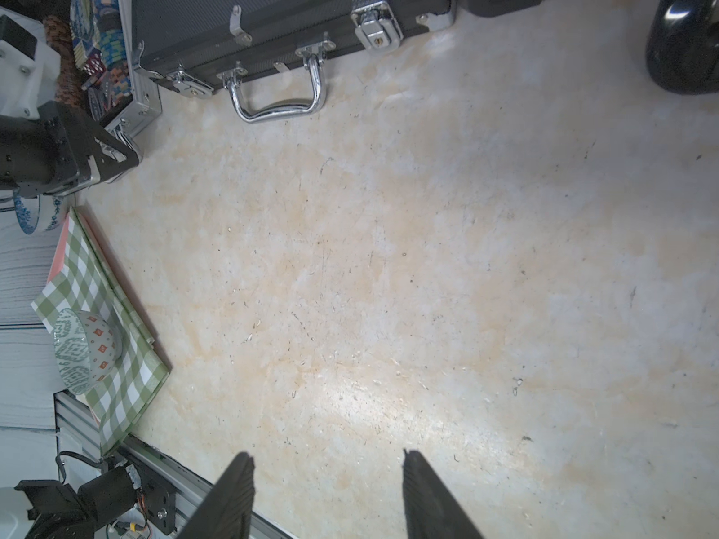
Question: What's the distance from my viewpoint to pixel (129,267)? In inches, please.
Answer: About 16.6 in.

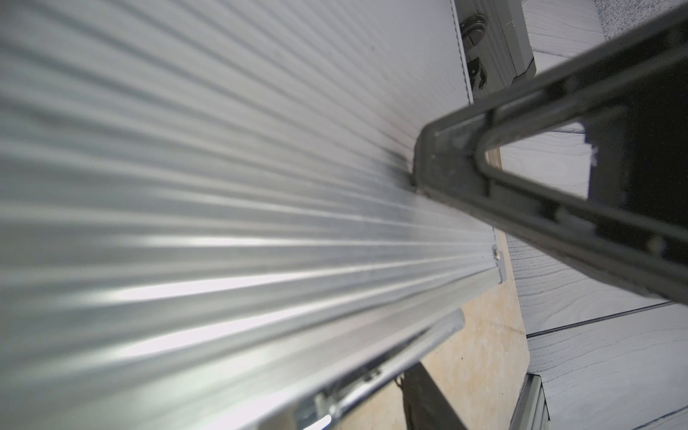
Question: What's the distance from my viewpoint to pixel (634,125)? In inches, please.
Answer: About 2.6 in.

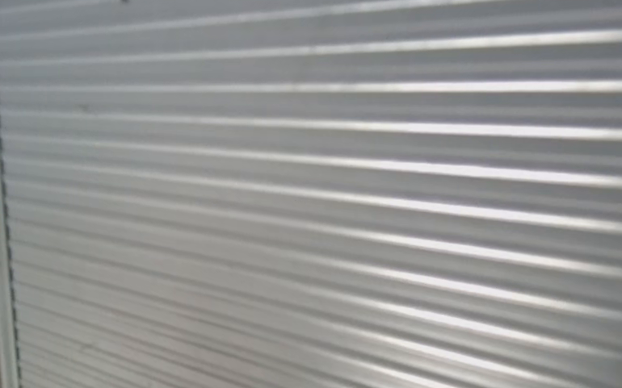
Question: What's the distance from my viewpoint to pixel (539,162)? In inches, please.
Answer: About 2.6 in.

